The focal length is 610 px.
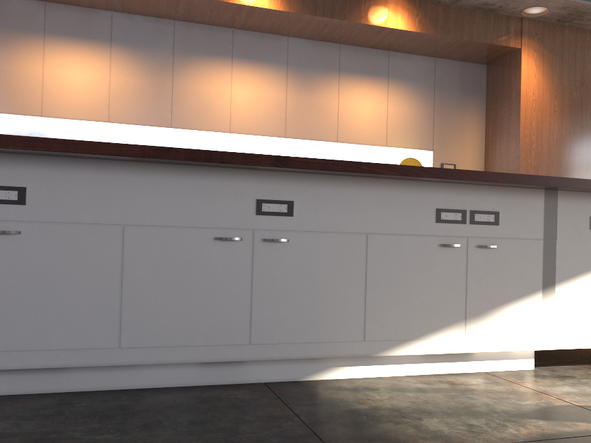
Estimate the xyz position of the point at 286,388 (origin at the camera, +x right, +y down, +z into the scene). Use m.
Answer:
(-0.04, 0.70, 2.53)

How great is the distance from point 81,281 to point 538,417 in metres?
1.78

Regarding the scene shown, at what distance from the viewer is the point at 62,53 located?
4921 millimetres

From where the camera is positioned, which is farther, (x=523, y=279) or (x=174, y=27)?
(x=174, y=27)

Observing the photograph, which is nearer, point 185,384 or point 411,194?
point 185,384

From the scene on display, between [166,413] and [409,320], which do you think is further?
[409,320]

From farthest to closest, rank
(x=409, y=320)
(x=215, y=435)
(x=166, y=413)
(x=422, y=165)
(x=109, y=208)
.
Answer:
1. (x=422, y=165)
2. (x=409, y=320)
3. (x=109, y=208)
4. (x=166, y=413)
5. (x=215, y=435)

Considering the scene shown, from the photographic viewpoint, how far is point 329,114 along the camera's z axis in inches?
217

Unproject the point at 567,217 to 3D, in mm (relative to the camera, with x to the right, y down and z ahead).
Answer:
(1378, -20, 3016)

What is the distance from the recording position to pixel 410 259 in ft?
9.08

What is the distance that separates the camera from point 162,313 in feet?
8.10

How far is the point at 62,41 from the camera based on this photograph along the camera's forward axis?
4.93 meters

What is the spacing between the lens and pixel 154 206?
8.11 ft

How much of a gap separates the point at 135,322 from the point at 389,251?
113cm

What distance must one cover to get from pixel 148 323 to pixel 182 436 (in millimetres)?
671

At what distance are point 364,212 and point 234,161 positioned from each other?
641 mm

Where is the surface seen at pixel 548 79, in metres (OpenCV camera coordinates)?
(2.32, -1.31, 5.51)

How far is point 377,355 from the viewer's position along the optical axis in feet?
8.90

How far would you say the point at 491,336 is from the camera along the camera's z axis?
9.43 feet

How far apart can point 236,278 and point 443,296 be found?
0.98 m

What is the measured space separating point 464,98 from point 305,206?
379 centimetres

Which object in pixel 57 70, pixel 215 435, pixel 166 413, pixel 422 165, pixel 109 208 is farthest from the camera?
pixel 422 165

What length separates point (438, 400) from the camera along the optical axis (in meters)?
2.36
